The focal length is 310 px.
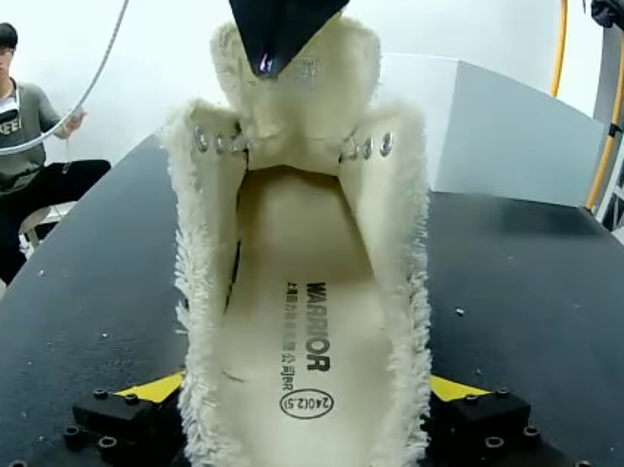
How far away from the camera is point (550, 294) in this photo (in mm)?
178

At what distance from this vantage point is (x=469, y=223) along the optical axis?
25.5 centimetres

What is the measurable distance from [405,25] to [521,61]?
70.5 cm

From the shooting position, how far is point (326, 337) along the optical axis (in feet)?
0.383

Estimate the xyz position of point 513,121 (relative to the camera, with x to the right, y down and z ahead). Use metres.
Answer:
(0.218, -0.128, 0.272)

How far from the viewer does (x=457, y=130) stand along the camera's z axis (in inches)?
10.87

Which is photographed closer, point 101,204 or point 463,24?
point 101,204

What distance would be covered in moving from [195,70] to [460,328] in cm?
152.0

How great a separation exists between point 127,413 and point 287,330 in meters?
0.072

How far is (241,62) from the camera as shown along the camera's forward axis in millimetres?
126

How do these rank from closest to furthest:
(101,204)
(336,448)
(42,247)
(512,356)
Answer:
(336,448) → (512,356) → (42,247) → (101,204)

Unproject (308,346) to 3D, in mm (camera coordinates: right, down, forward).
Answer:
(-1, 43, 113)

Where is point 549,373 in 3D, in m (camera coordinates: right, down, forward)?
(0.133, 0.072, 0.121)

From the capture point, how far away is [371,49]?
11.4cm

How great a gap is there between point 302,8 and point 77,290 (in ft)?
0.646

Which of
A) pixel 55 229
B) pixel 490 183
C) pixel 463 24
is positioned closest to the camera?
pixel 55 229

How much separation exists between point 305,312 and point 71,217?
25.7 cm

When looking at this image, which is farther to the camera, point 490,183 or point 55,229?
point 490,183

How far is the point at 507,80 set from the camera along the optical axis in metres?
0.246

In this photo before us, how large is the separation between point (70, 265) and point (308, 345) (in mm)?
185

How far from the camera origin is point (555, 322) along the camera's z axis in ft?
0.506

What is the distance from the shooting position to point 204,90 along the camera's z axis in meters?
1.320

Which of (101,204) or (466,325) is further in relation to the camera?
(101,204)
